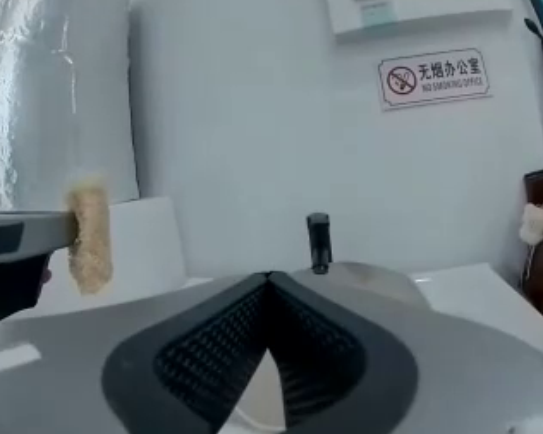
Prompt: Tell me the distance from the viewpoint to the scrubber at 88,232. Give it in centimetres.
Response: It's 17.9 cm away.

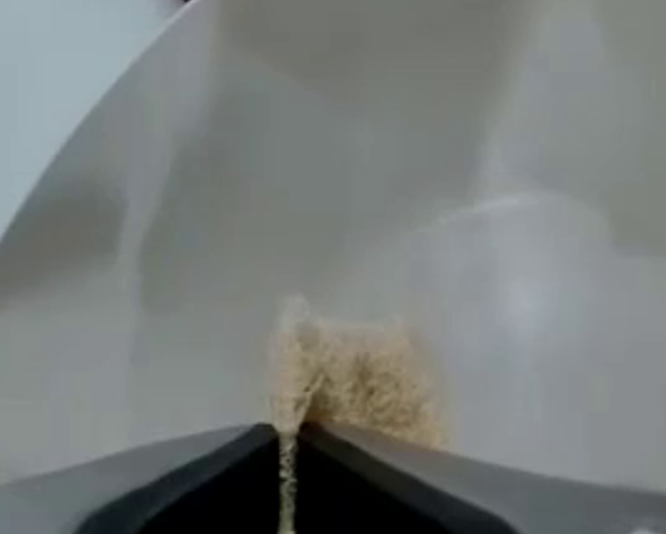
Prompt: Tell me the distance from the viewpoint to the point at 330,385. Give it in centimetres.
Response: It's 12.0 cm away.

